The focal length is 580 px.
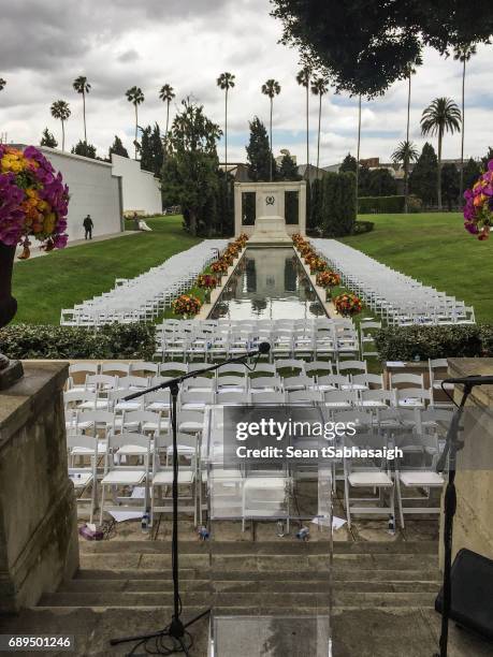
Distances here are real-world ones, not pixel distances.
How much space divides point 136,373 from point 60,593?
675 centimetres

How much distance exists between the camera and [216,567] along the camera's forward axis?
143 inches

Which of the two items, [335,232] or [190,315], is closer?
[190,315]

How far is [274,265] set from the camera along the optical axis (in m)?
33.2

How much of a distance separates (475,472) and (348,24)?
1230 cm

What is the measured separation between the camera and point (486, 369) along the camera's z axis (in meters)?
4.03

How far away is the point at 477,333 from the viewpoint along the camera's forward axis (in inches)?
417

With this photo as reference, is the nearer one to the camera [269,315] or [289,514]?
[289,514]

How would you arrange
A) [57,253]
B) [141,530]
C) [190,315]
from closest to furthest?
[141,530], [190,315], [57,253]

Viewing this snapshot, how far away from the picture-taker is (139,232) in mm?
48281

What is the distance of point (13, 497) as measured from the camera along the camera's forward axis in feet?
11.1

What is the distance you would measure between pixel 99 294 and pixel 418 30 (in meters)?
15.2

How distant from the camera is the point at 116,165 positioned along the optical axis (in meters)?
53.6

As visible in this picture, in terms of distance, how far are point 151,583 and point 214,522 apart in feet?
2.47

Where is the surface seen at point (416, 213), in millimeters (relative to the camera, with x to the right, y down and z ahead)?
(20272, -13793, 69688)

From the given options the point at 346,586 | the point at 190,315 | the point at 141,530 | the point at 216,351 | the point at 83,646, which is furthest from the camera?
the point at 190,315

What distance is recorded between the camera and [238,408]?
480 cm

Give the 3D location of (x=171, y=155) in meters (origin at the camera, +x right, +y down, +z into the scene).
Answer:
(-6.19, -14.28, 48.03)

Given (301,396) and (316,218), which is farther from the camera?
(316,218)

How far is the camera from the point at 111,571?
461 cm

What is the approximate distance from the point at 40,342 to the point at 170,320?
11.9 ft

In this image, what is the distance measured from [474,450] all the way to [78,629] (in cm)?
268

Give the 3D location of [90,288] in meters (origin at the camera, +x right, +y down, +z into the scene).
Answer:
(-6.47, -1.67, 24.23)
